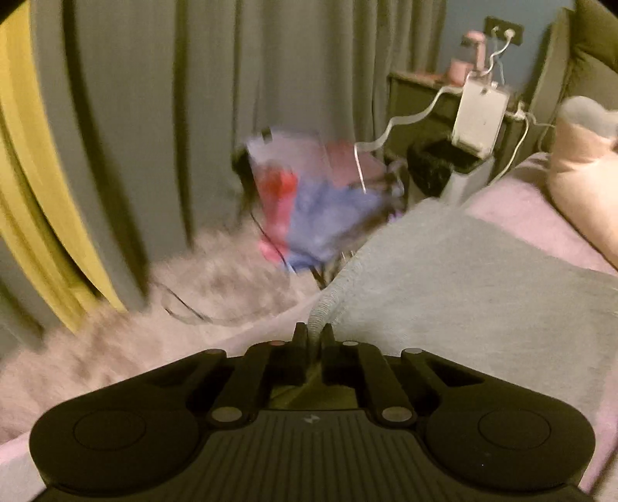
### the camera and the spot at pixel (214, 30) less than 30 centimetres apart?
no

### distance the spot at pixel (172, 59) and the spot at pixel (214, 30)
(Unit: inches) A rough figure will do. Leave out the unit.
6

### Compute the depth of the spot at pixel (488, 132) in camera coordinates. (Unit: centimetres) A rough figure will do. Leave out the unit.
63

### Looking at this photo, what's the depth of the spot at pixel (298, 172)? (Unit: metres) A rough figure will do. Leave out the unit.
0.75

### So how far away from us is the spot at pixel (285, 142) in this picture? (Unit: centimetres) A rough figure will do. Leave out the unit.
87

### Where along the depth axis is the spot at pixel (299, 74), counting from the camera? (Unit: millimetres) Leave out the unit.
795

